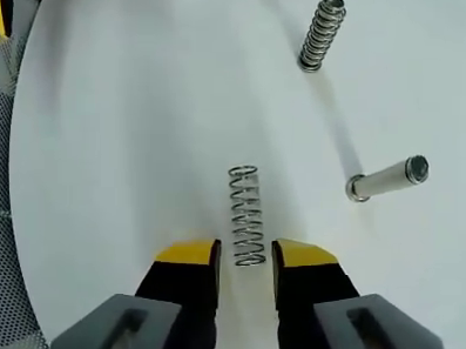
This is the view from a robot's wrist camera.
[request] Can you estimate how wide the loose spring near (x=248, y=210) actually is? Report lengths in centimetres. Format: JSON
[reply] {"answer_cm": 1.6}
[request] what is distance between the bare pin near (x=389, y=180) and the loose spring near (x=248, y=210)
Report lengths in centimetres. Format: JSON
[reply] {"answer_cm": 7.1}
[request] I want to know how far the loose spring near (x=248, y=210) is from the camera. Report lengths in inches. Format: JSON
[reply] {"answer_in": 4.9}
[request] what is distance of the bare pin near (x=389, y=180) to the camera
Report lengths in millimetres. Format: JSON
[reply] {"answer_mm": 93}
